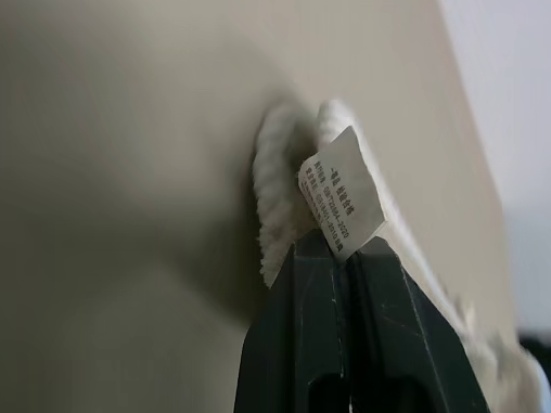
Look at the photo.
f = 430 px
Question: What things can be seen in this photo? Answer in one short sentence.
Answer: A dark gripper, a small printed tag, a fuzzy rope-like cord and a plain flat surface are in view.

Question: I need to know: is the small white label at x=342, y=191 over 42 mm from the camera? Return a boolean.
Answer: True

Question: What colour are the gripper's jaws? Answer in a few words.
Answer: Black or very dark grey.

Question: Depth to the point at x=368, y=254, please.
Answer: The camera is 75 mm from the point at x=368, y=254.

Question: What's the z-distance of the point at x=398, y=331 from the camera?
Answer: Roughly 62 mm from the viewpoint.

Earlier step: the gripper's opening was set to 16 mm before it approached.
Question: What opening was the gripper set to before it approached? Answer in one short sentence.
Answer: The gripper's opening was set to 16 mm.

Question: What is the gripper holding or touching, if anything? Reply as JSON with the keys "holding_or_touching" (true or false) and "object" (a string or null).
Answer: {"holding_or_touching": true, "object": "small tag with printed text"}

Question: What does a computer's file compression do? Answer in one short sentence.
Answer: It encodes a file's data so that it takes up less storage space.

